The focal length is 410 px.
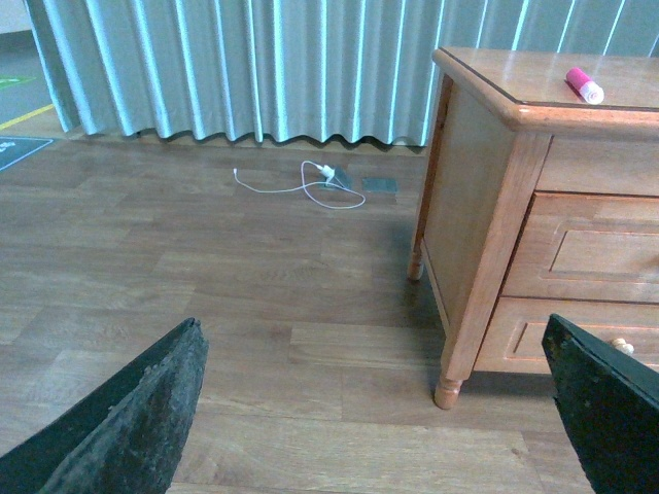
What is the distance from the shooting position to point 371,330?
848mm

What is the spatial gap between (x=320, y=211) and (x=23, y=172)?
102.6 cm

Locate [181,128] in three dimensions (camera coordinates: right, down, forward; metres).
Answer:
(-0.599, -0.509, 1.664)

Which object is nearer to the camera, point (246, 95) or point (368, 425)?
point (368, 425)

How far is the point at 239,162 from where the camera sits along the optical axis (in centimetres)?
152.7

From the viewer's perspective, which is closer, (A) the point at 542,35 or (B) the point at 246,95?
(A) the point at 542,35

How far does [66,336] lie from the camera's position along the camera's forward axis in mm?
807

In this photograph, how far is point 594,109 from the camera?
15.35 inches

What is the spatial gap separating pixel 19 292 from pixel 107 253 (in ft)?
0.658

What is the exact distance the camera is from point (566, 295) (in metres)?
0.528

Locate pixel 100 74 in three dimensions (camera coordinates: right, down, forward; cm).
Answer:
(-86.6, -67.7, 154.2)

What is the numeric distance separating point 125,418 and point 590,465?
9.0cm

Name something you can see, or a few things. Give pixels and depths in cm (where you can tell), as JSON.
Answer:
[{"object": "white cable", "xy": [310, 185]}, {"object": "marker", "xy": [584, 84], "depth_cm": 42.0}]

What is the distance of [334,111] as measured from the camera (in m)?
1.645

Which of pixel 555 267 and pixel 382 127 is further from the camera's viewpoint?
pixel 382 127

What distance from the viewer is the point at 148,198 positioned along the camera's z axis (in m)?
1.268

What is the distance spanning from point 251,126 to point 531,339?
1396mm

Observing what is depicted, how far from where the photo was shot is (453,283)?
63.6 cm
